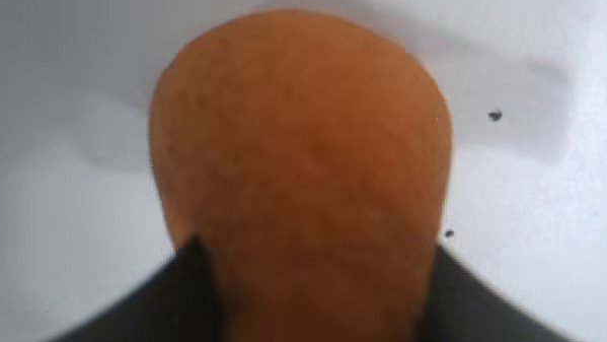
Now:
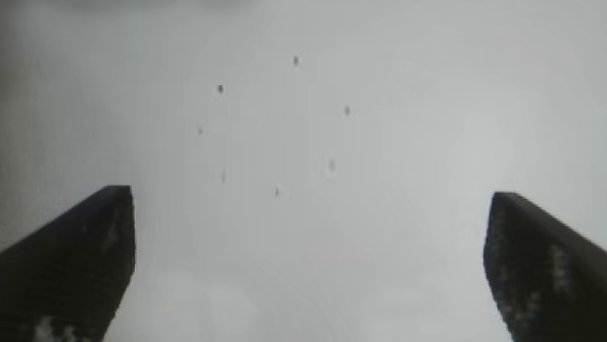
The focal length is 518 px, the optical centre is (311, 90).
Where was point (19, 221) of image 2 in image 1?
out of view
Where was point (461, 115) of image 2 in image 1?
out of view
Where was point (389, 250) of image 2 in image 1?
out of view
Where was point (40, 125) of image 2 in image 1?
out of view
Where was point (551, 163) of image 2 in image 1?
out of view
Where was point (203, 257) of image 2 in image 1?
out of view
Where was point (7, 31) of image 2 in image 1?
out of view
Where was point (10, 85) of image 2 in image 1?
out of view
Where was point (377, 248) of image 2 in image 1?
out of view
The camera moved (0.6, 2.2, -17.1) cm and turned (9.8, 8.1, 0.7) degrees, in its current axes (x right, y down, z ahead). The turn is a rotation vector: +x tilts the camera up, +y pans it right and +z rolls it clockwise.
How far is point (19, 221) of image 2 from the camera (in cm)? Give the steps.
Same point in image 1: out of view, so can't triangulate
Depth by eye ~ 30.9 cm
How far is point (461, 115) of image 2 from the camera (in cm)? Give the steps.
Same point in image 1: out of view, so can't triangulate
Depth by eye ~ 30.4 cm
